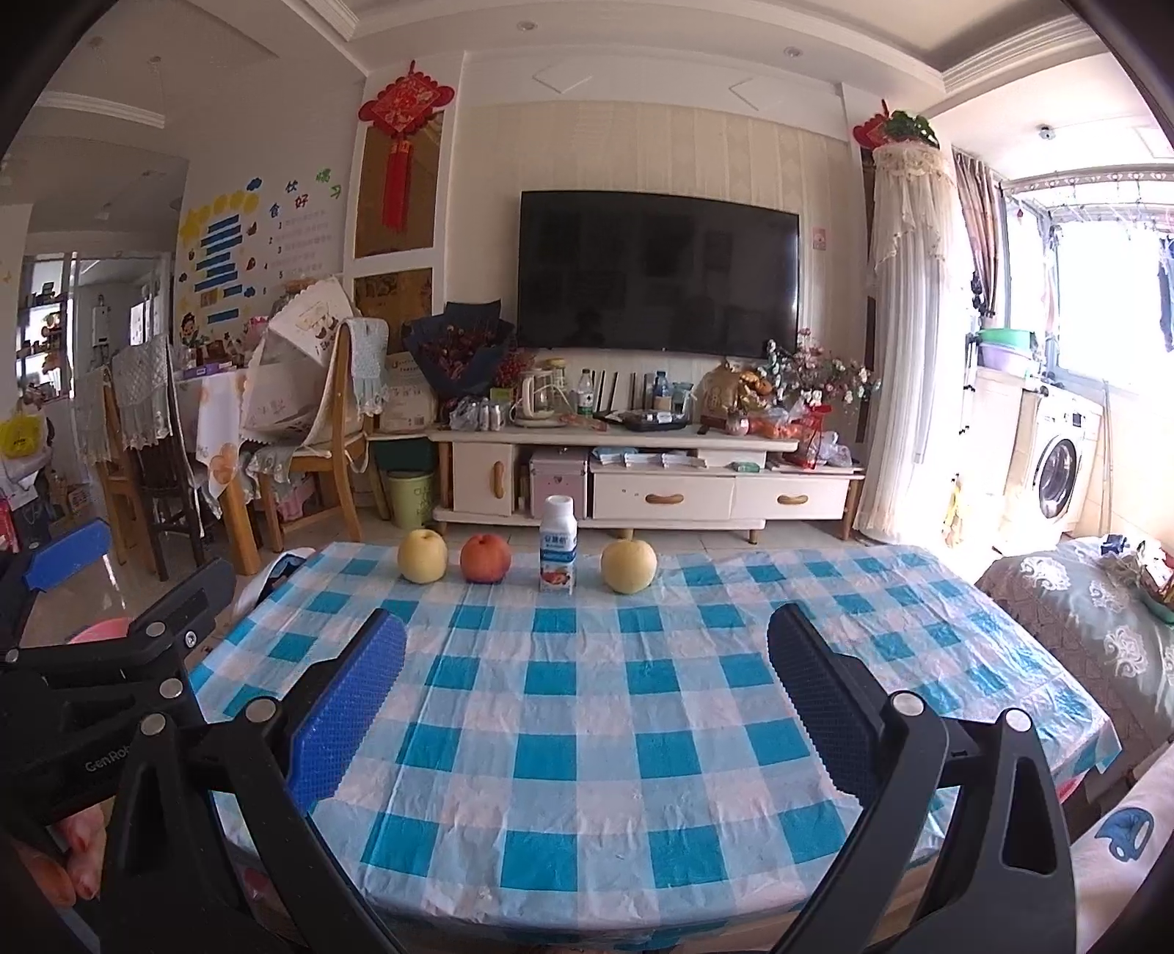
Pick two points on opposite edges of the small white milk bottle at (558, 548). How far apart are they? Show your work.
Physical span: about 14.0 cm
Edges: (558, 494), (558, 591)
Apparent span = 591 - 494 = 97 px
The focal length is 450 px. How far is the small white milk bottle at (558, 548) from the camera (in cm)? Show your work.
Depth = focal length * physical span / apparent span = 450 * 14.0 / 97 = 64.9 cm
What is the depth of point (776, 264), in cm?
170.7
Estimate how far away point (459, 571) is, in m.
0.69
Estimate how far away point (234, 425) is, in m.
1.25
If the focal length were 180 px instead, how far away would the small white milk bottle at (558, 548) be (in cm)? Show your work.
Depth = focal length * physical span / apparent span = 180 * 14.0 / 97 = 26.0 cm
